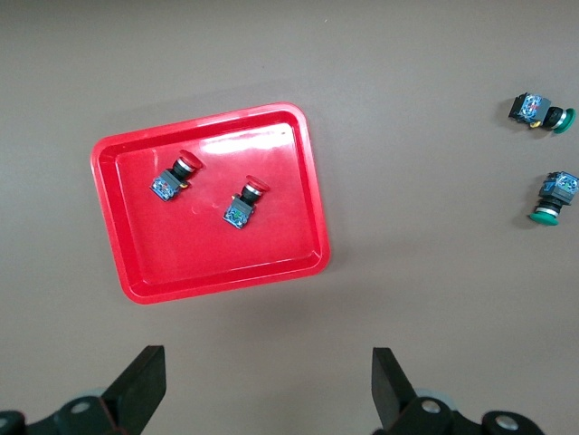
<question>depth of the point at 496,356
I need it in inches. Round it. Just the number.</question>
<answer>23</answer>
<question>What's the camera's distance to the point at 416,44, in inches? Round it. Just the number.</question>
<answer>21</answer>
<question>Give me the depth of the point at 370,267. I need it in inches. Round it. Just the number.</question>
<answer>22</answer>
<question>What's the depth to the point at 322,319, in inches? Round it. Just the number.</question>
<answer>23</answer>
